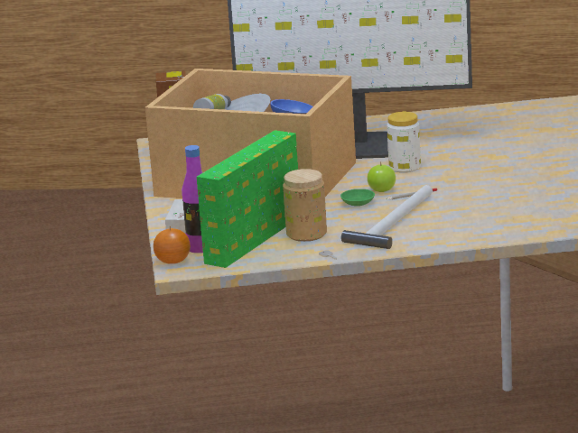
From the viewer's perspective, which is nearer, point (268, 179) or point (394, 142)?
point (268, 179)

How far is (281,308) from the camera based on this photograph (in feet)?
19.428

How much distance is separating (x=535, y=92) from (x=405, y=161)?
249.5 centimetres

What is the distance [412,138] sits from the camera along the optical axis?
4.291 metres

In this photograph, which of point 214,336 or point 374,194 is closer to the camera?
point 374,194

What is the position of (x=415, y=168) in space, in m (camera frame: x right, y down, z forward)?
(0.299, -0.114, 4.323)

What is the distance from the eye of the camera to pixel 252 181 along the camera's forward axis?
3903mm

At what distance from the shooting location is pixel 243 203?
388.4 centimetres

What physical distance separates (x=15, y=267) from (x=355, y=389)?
61.74 inches

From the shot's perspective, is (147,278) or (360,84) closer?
(360,84)

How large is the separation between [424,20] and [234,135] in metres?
0.578

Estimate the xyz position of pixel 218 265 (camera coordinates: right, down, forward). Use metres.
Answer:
(-0.150, 0.104, 3.870)

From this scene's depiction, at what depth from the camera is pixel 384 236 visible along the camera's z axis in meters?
3.897

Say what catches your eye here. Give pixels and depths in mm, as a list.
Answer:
- jar (404,142): 4289 mm
- monitor (358,47): 4411 mm

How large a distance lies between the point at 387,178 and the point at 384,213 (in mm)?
121

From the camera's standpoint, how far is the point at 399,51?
440.9cm

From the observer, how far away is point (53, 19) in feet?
22.377

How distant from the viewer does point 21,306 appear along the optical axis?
19.904 feet
